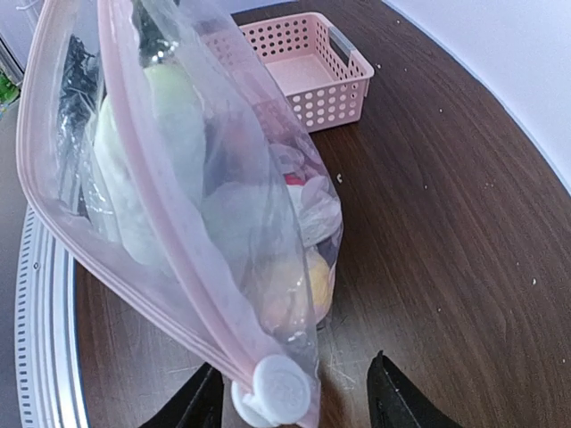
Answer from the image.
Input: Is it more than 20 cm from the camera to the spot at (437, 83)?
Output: Yes.
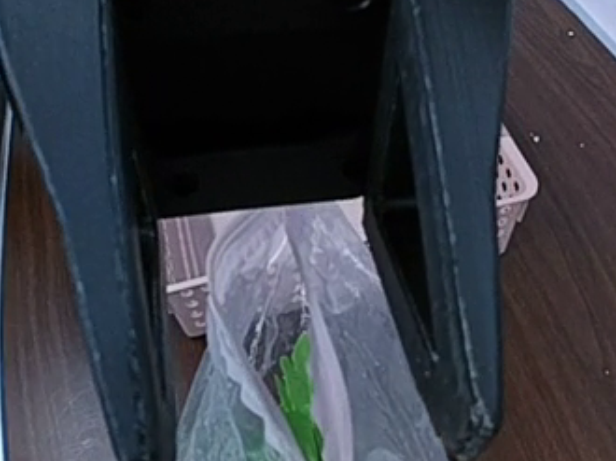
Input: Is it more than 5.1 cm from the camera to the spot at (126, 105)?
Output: Yes.
